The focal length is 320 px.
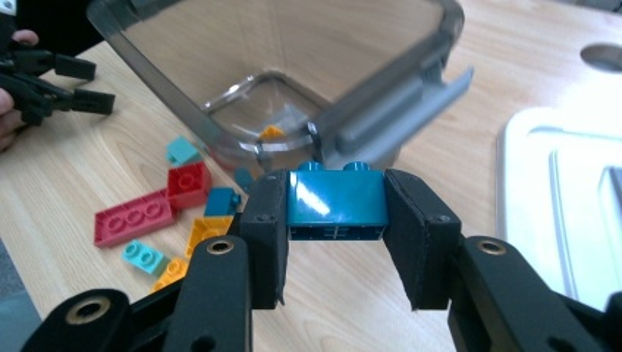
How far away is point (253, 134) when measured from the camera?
12.46 inches

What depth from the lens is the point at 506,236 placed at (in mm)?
219

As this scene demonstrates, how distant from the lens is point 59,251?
26.5 centimetres

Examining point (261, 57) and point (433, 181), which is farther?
point (261, 57)

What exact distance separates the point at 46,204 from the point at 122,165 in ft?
0.243

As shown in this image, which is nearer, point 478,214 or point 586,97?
point 478,214

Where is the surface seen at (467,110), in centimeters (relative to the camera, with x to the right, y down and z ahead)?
(14.9, -6.2, 30.2)

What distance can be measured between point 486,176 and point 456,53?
166 millimetres

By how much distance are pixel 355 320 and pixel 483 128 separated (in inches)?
8.01

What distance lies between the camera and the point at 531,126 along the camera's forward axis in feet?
0.880

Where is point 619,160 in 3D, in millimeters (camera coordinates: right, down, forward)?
(240, -12, 246)

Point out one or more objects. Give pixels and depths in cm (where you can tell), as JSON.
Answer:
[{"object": "clear plastic bin", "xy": [294, 66]}, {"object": "dark teal brick", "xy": [338, 195], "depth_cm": 9.6}]

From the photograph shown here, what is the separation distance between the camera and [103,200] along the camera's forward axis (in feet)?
0.953

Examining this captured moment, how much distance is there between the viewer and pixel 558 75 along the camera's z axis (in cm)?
31.5

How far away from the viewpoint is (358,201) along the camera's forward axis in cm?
9.4

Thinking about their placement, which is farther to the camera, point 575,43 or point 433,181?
point 575,43

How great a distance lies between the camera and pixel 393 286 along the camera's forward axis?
218 mm

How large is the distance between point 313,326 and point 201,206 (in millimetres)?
136
